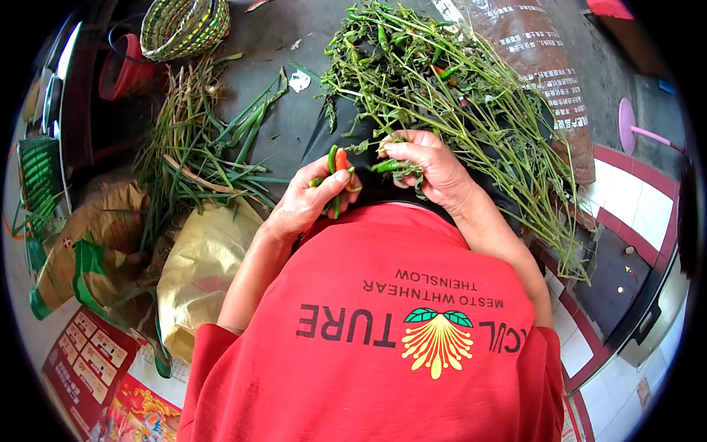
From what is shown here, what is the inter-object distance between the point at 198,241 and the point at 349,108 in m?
0.595

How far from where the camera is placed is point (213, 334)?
20.6 cm

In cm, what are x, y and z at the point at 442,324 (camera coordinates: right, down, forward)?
(6.9, 7.7, 15.1)

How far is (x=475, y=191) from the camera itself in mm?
232

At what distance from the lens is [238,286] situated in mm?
272

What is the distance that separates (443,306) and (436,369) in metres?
0.052

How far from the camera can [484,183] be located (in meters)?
0.282

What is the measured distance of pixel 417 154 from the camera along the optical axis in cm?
22.5

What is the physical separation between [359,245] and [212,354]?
194mm

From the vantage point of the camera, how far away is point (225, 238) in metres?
0.622

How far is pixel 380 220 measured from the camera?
262mm

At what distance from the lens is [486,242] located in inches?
9.69

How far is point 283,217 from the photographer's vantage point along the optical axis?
0.252 metres

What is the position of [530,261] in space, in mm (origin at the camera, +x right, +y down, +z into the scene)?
(236, 49, 225)

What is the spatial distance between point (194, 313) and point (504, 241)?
0.542 m

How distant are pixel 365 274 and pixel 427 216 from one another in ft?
0.448

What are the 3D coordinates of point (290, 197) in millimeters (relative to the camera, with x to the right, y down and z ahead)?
(-68, -29, 249)
